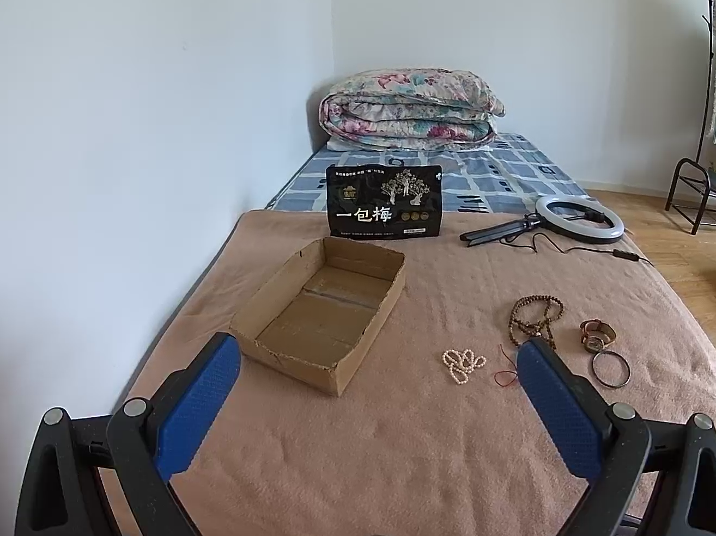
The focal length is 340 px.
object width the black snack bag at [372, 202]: 15 cm
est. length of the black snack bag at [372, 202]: 23 cm
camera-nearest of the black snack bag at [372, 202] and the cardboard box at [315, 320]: The cardboard box
